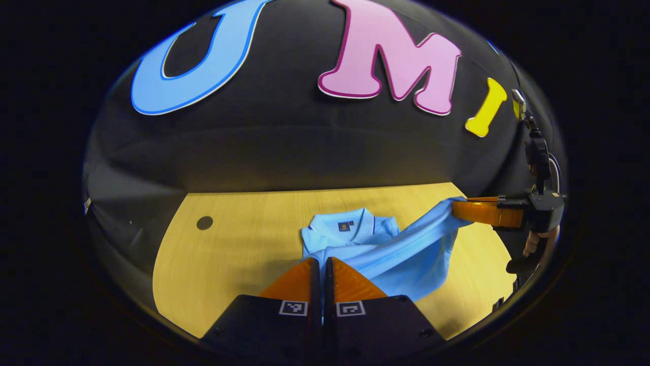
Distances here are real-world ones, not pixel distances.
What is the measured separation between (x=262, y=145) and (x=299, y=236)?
0.780 feet

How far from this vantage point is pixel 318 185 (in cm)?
45.4

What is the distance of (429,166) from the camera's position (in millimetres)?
458

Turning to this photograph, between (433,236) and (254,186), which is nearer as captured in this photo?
(433,236)

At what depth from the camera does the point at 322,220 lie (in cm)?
40.2

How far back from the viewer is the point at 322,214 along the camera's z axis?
0.412 meters

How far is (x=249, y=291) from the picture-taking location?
22.6 cm

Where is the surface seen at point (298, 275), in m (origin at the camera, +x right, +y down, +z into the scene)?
(-0.021, 0.072, 0.100)

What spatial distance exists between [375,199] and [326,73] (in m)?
0.398

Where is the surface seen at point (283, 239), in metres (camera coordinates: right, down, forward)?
(-0.100, 0.135, 0.342)

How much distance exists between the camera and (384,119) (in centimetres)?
29.3

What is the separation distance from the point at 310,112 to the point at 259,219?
12.01 inches

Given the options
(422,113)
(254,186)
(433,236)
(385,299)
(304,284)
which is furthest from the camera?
(254,186)

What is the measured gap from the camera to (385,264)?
14.2 centimetres

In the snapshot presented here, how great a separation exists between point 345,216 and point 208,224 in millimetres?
371

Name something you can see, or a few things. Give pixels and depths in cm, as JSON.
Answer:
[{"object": "wooden table", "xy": [239, 244], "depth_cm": 31.3}, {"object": "collar", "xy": [355, 226], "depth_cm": 40.1}, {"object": "light blue polo shirt", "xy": [401, 254], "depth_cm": 14.6}]

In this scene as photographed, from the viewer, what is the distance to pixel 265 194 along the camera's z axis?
0.457 m

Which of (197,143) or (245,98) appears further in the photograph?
(197,143)
